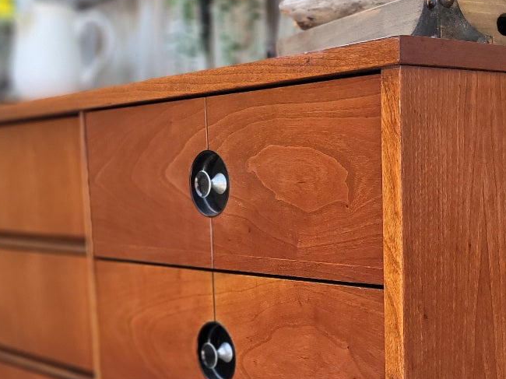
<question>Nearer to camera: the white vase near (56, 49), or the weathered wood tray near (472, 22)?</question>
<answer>The weathered wood tray</answer>
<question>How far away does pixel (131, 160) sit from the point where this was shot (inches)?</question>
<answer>57.4 inches</answer>
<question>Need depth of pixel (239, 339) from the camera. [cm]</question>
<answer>133.8 centimetres</answer>
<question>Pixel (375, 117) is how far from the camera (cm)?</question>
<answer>116.4 centimetres</answer>
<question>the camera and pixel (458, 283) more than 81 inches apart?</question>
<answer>No</answer>
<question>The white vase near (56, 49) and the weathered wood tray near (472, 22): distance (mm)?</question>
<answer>950 millimetres</answer>
